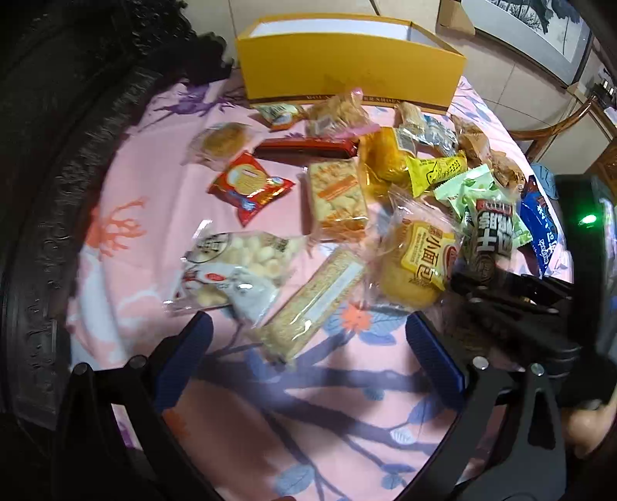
Rotate the picture so its right edge becomes the top. Is the biscuit packet near <250, 187> now above or below the bread bun near <417, 266>?
Answer:
below
If the picture were mirrored horizontally, on which side of the bread bun near <417, 266> would the long bar near <312, 304> show up, right or left?
Answer:
right
Reading the photo row by row from the bottom, which of the biscuit packet near <250, 187> or the long bar near <312, 304> would you reach first?
Answer:
the long bar
